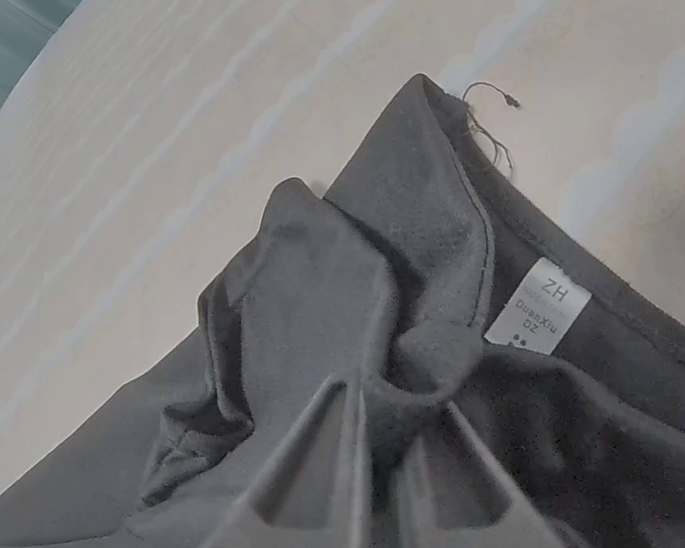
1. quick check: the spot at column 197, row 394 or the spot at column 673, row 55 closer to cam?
the spot at column 673, row 55
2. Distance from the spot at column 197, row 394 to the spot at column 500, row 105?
16.9 cm
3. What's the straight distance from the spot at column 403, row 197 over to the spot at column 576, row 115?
7.1 cm
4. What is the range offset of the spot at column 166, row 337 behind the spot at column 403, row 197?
8.3 cm
